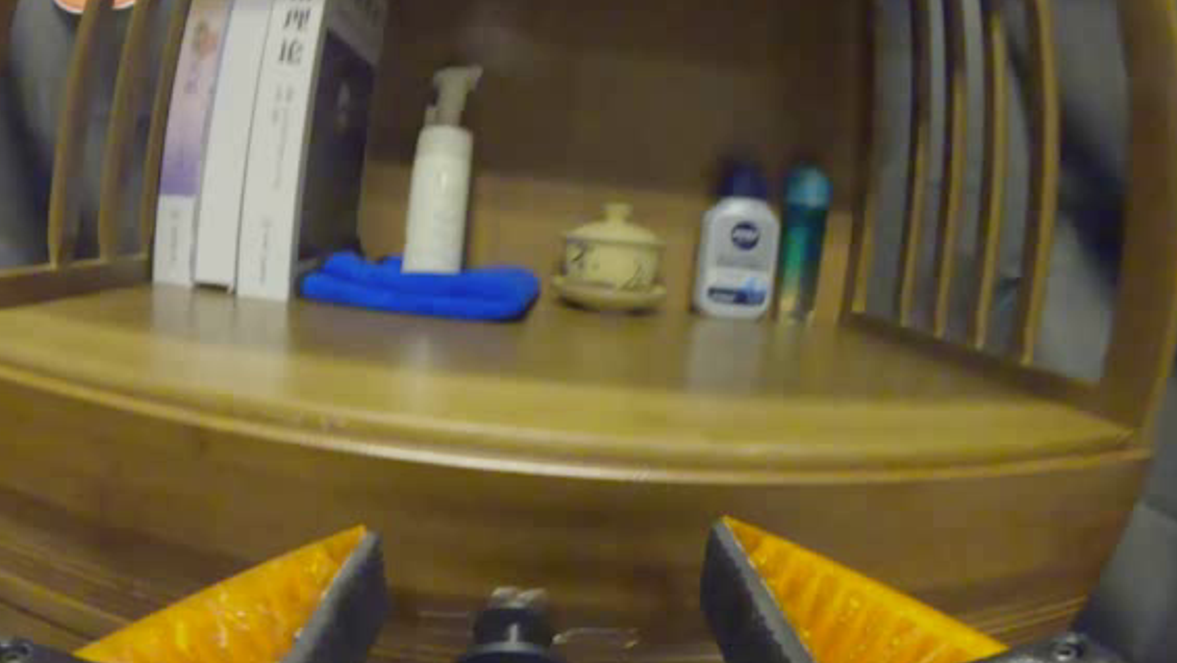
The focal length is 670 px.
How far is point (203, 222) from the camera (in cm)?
38.7
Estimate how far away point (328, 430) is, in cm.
19.5
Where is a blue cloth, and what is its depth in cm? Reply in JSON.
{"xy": [482, 295], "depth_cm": 40.7}
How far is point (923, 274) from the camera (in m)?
0.434
